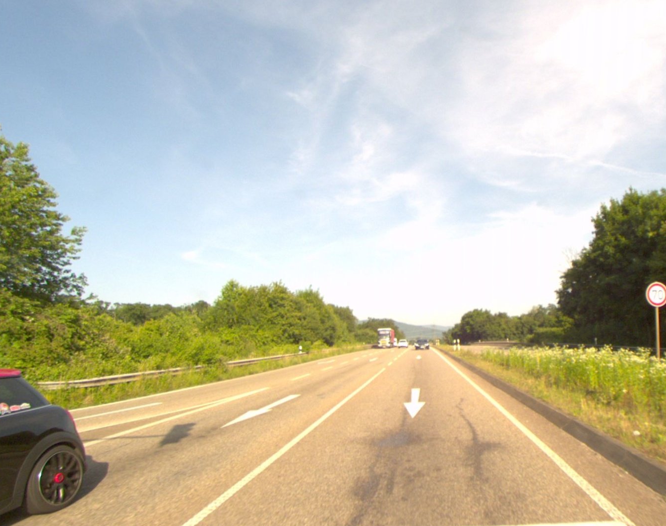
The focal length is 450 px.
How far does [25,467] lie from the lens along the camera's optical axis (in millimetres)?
4406

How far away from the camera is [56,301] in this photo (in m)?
22.5

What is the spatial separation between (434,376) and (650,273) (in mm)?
27240

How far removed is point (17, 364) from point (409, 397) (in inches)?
506

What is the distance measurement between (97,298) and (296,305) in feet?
91.4

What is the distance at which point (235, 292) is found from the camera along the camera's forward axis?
2225 inches

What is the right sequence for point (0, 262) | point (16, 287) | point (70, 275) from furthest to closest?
1. point (70, 275)
2. point (16, 287)
3. point (0, 262)

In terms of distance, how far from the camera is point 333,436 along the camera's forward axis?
7.68 meters

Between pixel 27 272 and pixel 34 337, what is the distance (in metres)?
2.52

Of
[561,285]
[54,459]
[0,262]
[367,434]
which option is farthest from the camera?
[561,285]

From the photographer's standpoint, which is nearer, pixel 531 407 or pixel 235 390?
pixel 531 407

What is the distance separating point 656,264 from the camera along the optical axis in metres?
26.8

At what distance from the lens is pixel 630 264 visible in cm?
3575

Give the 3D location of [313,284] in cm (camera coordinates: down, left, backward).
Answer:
(303, 192, -6033)

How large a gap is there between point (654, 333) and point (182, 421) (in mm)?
41418

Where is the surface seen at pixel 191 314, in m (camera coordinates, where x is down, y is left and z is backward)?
(8.81, 21.51, -77.81)

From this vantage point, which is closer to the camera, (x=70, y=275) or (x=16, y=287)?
(x=16, y=287)

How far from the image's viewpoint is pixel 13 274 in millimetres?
19129

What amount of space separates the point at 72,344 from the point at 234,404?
29.8 ft

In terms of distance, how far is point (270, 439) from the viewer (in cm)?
786

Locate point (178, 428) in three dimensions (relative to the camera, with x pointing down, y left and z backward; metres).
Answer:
(3.56, 3.16, -10.01)

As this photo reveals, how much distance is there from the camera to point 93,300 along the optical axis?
955 inches

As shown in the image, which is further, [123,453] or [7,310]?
[7,310]
